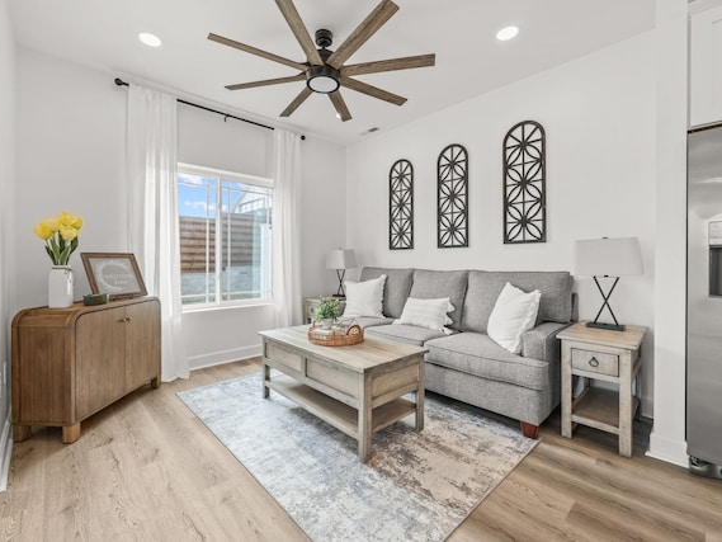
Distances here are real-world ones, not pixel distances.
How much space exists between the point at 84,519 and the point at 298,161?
3.88 meters

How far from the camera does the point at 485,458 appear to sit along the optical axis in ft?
6.88

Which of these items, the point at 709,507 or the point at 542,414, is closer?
the point at 709,507

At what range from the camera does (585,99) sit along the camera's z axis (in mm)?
2938

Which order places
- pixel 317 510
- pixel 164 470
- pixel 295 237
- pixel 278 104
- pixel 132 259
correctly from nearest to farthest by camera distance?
pixel 317 510 < pixel 164 470 < pixel 132 259 < pixel 278 104 < pixel 295 237

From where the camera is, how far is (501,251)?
11.4 ft

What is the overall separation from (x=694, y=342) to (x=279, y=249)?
12.2 feet

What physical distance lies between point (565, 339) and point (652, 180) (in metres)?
1.40

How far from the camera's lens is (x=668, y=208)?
2109 millimetres

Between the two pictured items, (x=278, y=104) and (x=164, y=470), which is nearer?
(x=164, y=470)

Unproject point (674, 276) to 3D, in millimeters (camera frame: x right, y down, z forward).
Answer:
(1835, 29, 2103)

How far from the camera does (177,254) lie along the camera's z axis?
3.38 metres

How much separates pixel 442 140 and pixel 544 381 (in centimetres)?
277

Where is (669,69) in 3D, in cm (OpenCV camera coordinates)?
(180, -118, 210)

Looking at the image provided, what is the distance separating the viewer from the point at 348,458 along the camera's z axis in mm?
2059

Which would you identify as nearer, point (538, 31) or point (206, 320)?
point (538, 31)

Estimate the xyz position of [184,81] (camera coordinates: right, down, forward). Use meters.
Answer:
(-1.68, -1.79, 3.18)

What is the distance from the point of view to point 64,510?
159 centimetres

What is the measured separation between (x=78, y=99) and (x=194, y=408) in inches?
113

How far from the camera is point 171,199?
3.34 meters

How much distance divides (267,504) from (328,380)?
784 millimetres

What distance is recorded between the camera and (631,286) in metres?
2.71

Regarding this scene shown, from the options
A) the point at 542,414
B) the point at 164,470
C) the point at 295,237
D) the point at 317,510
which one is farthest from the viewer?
the point at 295,237
